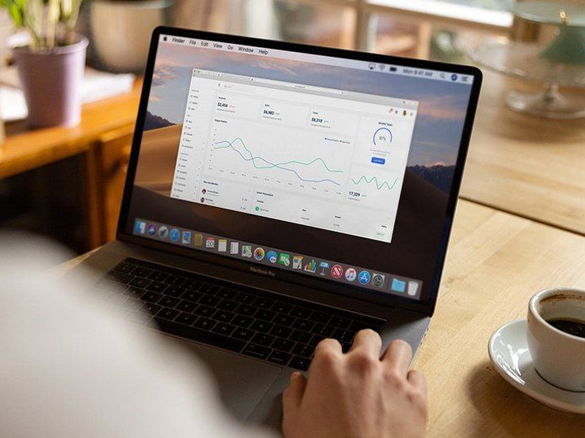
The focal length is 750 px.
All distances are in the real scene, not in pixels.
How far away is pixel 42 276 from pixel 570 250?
2.74 feet

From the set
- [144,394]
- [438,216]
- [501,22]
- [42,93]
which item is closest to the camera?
[144,394]

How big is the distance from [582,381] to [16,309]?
584mm

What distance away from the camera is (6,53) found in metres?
2.26

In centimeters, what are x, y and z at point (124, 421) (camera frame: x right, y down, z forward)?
(-9, 11, 41)

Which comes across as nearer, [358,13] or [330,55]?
[330,55]

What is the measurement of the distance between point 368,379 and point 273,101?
41 centimetres

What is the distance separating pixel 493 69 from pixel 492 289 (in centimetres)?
70

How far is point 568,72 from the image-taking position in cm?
158

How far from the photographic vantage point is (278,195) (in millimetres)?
955

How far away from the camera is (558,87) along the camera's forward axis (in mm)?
1736

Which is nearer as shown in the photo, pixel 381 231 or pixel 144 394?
pixel 144 394

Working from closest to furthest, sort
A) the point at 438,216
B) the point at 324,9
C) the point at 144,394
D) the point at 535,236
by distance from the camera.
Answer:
the point at 144,394
the point at 438,216
the point at 535,236
the point at 324,9

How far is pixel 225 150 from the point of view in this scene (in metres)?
0.98

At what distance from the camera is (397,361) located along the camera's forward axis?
29.2 inches

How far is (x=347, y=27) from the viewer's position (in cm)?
272

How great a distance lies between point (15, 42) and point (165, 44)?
1262mm

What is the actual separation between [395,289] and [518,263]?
0.25 metres

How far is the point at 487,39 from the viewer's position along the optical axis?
7.74ft

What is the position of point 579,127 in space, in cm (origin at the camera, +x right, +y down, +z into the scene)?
(59, -19, 155)

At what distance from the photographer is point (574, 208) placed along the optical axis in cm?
123

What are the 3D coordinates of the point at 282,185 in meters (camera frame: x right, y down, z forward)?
(-0.01, -0.04, 0.95)

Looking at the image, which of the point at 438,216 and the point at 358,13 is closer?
the point at 438,216
